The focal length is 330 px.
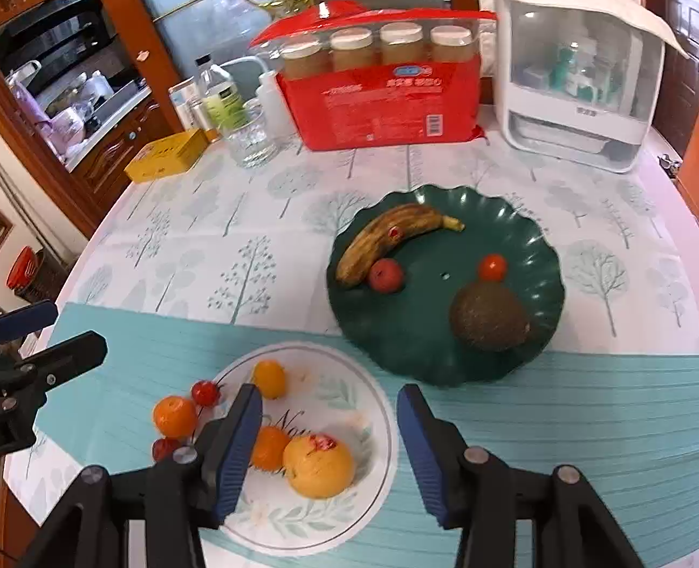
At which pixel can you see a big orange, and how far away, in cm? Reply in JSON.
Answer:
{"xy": [319, 465], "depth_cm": 20.4}

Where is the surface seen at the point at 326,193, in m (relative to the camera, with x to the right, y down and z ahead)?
(-0.031, -0.126, 0.444)

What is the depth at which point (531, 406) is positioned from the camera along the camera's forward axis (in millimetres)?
244

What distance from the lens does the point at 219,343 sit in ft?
1.103

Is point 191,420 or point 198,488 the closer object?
point 198,488

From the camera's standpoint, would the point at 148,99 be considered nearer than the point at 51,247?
No

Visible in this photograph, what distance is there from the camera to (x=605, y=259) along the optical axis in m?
0.308

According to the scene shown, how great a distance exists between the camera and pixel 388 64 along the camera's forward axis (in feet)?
1.188

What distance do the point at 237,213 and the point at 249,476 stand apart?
0.355 meters

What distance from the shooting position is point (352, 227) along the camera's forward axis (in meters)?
0.362

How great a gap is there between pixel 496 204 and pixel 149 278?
0.476m

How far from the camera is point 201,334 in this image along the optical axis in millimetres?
347

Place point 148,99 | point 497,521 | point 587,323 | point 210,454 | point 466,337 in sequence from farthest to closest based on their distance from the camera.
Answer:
1. point 148,99
2. point 587,323
3. point 466,337
4. point 210,454
5. point 497,521

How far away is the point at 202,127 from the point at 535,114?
2.077 ft

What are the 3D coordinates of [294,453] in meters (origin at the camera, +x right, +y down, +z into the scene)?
(-0.039, 0.123, 0.214)

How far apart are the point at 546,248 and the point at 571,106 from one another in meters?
0.229

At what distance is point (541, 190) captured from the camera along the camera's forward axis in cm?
38.5

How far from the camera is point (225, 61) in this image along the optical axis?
56.0 centimetres
